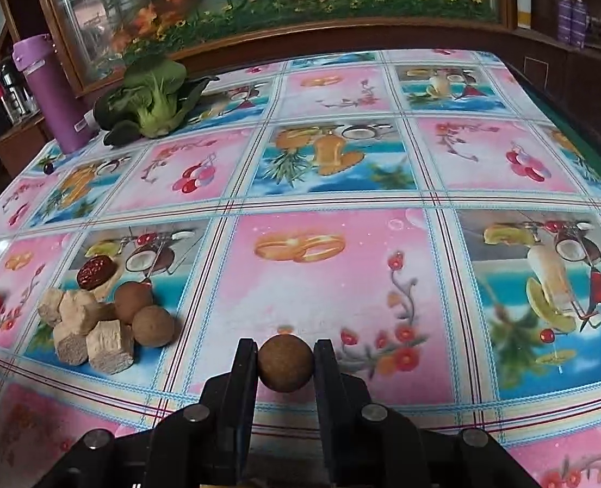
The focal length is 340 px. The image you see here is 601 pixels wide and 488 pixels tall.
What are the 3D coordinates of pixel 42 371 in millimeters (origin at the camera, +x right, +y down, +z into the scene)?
(-167, 81, 158)

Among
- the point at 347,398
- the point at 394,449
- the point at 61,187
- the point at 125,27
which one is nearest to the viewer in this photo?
the point at 394,449

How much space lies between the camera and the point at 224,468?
0.204 feet

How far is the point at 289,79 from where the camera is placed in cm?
42.8

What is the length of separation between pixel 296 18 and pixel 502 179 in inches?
45.17

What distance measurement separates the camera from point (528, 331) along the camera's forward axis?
0.14 m

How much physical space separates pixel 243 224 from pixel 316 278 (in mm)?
71

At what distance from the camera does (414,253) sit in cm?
18.6

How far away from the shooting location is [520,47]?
3.003 ft

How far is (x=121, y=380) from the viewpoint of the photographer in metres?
0.15

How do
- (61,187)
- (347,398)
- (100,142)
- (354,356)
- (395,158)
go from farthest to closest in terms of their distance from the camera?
(100,142)
(61,187)
(395,158)
(354,356)
(347,398)

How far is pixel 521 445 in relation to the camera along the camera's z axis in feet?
0.33

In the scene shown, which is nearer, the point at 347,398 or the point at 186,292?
the point at 347,398

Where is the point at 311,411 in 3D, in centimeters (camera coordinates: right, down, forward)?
(0.5, 7.2, 13.1)

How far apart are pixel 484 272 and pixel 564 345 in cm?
6.3

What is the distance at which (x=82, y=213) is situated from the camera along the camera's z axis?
28.6 cm

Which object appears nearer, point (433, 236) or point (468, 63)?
point (433, 236)

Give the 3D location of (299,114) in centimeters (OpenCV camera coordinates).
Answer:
(0.0, -14.3, 35.2)

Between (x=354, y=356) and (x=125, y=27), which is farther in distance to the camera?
(x=125, y=27)

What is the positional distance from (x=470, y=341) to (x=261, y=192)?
0.18 metres

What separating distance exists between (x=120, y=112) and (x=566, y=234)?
1.509 feet

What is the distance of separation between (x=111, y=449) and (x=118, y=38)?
5.017 ft

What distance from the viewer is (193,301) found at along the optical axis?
185 millimetres
